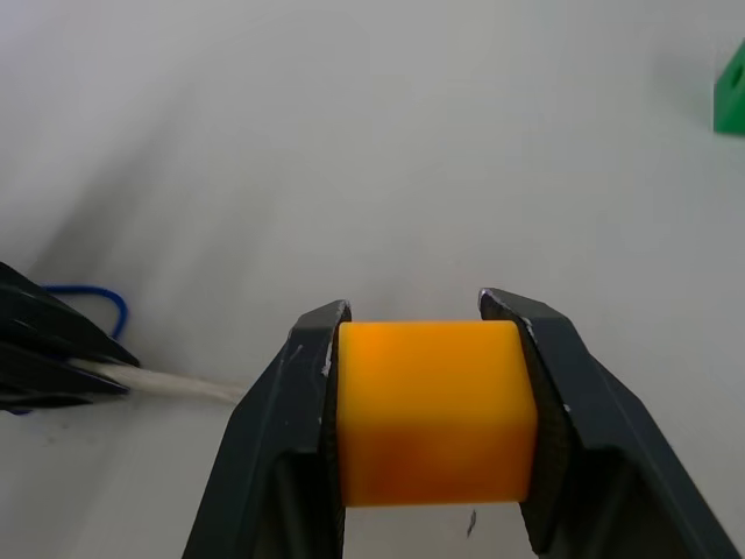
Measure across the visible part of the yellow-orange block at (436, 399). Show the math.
Actual size ≈ 2.8 cm
Endpoints: (435, 322), (438, 504)
Size in the image = √((438 − 435)² + (504 − 322)²) = 182 px
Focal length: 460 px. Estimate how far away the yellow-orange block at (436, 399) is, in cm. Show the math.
Depth = focal length × actual size ÷ size in the image = 460 × 2.8 ÷ 182 = 7.1 cm
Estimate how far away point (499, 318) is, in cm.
8.4
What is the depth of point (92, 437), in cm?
13.9
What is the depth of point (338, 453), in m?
0.066
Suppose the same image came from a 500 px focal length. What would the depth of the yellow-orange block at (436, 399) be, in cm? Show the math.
Depth = focal length × actual size ÷ size in the image = 500 × 2.8 ÷ 182 = 7.7 cm
